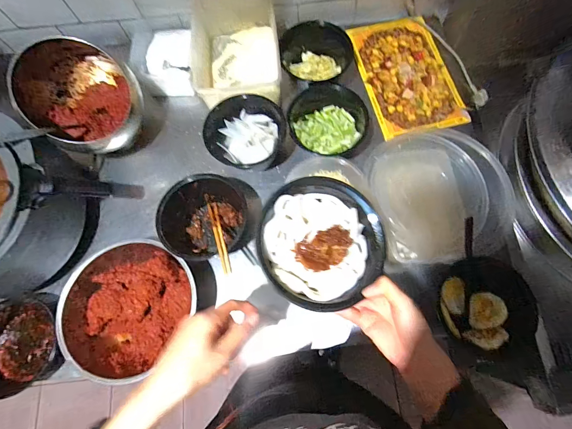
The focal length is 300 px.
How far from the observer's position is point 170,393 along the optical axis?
0.317 metres

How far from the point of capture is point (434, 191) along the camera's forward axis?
0.596 m

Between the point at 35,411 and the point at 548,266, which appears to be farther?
the point at 35,411

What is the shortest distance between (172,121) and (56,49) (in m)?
0.250

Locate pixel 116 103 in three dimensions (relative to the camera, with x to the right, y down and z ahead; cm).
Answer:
(-36.9, -24.4, 70.0)

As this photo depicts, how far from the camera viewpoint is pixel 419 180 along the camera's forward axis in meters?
0.604

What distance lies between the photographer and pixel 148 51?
32.32 inches

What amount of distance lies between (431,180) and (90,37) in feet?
3.037

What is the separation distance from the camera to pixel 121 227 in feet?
2.308

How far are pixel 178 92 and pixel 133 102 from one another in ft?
0.563

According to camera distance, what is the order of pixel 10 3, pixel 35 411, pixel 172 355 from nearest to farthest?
1. pixel 172 355
2. pixel 10 3
3. pixel 35 411

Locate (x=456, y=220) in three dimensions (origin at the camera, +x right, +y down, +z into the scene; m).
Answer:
(0.338, 0.012, 0.575)

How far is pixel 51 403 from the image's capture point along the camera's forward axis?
1.384 metres

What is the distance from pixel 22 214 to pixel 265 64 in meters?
0.608

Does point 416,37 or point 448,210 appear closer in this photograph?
point 448,210

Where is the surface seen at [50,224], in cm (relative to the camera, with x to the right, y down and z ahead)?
(-42.3, 1.8, 58.1)

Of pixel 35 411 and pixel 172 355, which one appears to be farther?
pixel 35 411

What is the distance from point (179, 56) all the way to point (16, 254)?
22.89 inches

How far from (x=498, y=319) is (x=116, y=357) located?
718mm

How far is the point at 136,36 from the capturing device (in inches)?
29.31

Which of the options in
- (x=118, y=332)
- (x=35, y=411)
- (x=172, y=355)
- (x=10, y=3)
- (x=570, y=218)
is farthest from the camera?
(x=35, y=411)

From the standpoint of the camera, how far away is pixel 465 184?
0.565 m

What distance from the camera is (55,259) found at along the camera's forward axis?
2.052ft
